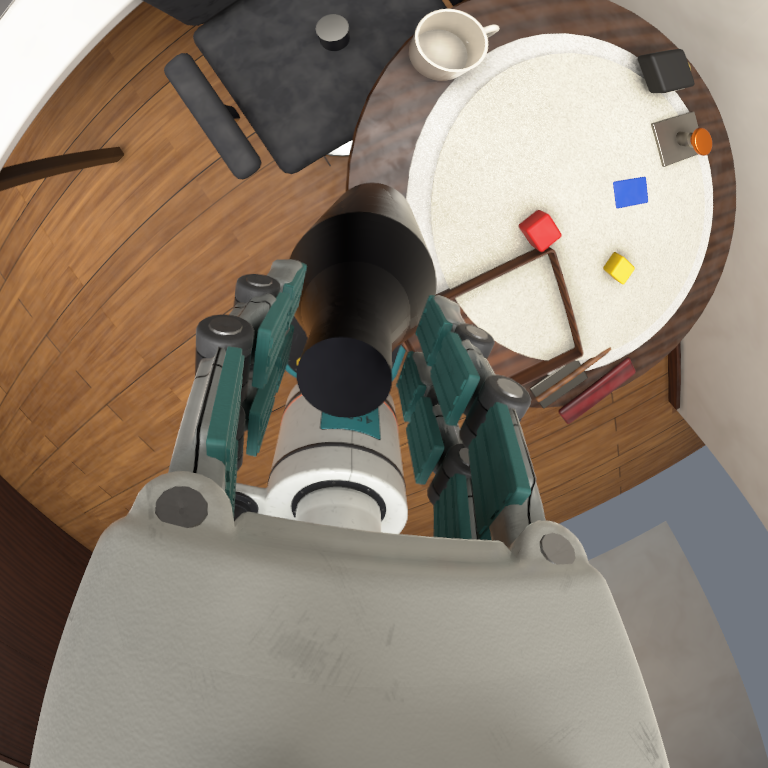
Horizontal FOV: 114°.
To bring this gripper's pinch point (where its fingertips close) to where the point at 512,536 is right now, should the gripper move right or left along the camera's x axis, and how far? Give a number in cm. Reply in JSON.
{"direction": "right", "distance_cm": 3.7}

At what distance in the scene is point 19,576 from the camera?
1831mm

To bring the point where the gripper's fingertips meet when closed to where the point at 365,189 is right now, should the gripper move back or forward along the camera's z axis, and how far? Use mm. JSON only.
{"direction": "forward", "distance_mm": 164}

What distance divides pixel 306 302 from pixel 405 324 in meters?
0.049

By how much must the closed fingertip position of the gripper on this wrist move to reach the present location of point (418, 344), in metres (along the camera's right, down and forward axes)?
(0.077, -0.063, 0.588)

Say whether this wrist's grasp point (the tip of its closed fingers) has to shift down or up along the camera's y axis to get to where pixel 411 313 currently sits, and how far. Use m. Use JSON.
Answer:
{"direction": "up", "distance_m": 0.023}

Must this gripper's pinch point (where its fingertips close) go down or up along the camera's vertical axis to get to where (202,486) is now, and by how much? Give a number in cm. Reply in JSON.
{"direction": "down", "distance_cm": 2.8}

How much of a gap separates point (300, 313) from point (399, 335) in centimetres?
5.4

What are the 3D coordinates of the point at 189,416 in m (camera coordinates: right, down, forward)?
(-0.038, 0.006, 0.069)

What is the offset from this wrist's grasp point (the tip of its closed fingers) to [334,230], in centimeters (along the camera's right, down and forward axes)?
(-1.5, -6.9, 4.5)

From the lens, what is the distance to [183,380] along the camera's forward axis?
1670 millimetres

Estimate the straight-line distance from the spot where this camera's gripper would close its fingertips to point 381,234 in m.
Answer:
0.079

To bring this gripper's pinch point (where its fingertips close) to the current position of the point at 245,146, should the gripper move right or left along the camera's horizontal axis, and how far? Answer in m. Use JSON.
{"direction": "left", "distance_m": 0.235}

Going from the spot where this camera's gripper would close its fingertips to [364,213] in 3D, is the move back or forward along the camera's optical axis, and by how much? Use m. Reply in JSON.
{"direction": "forward", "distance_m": 0.051}

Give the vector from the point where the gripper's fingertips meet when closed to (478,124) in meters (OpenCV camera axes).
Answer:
(0.161, -0.398, 0.355)

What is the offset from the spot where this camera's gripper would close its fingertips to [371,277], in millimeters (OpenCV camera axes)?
(6, -36, 24)

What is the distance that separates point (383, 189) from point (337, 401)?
10.17 inches

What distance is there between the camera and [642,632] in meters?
2.247

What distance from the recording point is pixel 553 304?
0.692 m

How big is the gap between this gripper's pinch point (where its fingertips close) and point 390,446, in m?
0.657
